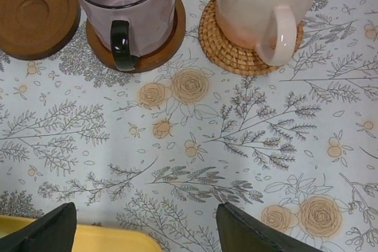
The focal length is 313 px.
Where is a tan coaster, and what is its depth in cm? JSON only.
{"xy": [224, 49], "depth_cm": 32.3}
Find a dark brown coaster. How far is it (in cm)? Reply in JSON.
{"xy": [165, 45], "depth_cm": 32.4}
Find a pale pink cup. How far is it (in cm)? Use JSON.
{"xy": [260, 10], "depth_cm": 25.1}
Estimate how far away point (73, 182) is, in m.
0.325
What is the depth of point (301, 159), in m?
0.303
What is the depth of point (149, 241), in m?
0.300
